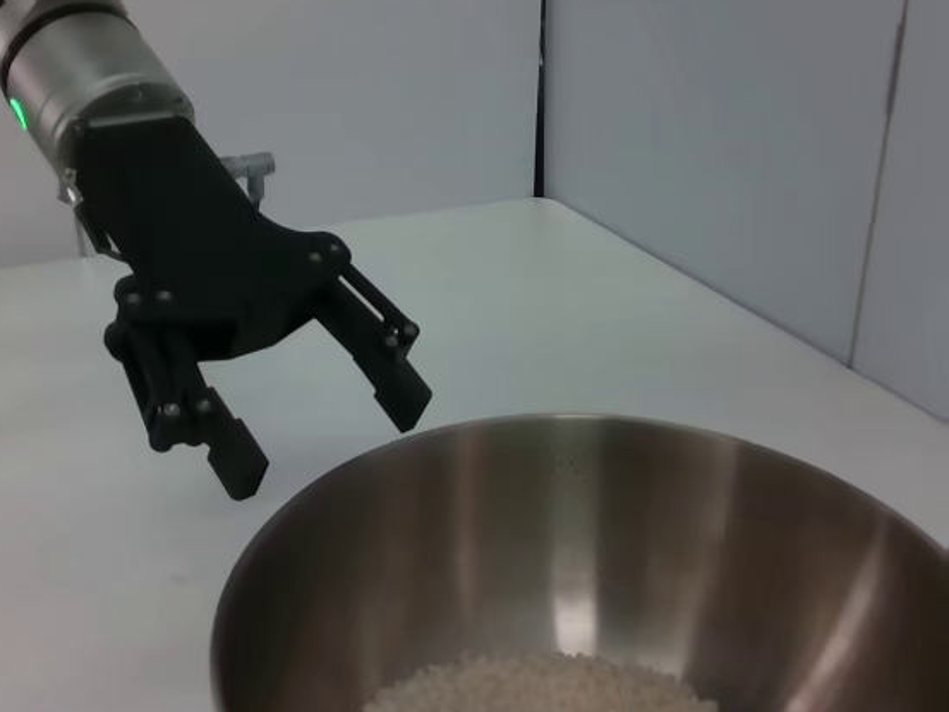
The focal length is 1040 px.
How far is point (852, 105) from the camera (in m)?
0.593
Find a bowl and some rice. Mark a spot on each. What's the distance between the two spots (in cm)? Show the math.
Bowl: at (695, 555), depth ~ 38.5 cm
Rice: at (539, 683), depth ~ 37.1 cm
Offset across the image ~ 7.3 cm
Depth offset = 38.5 - 37.1 = 1.4 cm
Distance = sqrt(offset across the image**2 + depth offset**2) = sqrt(7.3**2 + 1.4**2) = 7.4 cm
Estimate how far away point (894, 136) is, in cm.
56.8
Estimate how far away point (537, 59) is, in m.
0.929
